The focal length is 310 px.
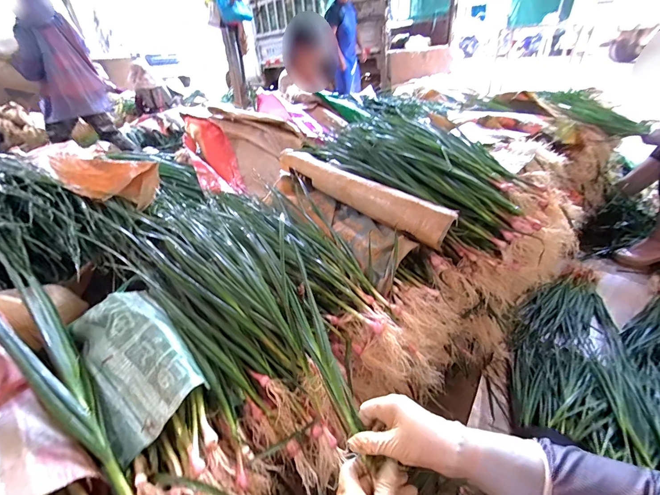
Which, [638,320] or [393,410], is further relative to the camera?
[638,320]

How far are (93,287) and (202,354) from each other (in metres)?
0.41

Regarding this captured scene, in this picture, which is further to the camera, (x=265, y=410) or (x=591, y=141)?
(x=591, y=141)

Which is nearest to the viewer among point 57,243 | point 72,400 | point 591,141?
point 72,400

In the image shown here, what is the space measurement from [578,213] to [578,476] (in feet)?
2.85

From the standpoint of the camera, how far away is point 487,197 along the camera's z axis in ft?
2.17

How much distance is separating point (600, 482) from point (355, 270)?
0.41 metres

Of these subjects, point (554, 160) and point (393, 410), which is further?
point (554, 160)

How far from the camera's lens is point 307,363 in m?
0.49

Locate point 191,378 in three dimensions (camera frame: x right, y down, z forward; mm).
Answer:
(-185, 174, 413)

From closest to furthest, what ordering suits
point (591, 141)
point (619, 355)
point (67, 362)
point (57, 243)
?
point (67, 362), point (57, 243), point (619, 355), point (591, 141)

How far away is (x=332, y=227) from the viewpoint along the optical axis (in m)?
0.67

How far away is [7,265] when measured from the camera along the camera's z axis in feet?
1.72

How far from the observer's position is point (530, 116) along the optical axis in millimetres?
1286

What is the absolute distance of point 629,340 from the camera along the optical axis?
1.05m

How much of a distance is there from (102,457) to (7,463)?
0.09 meters

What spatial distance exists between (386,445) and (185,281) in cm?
39.5

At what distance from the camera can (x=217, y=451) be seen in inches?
15.45

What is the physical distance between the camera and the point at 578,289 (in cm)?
129.4

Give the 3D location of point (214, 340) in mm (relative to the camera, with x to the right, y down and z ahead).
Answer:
(-184, 149, 498)

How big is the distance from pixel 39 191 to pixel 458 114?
168.1cm

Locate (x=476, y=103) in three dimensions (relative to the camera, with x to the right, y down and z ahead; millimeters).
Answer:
(686, -673, 1456)

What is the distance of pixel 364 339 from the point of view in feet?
1.77
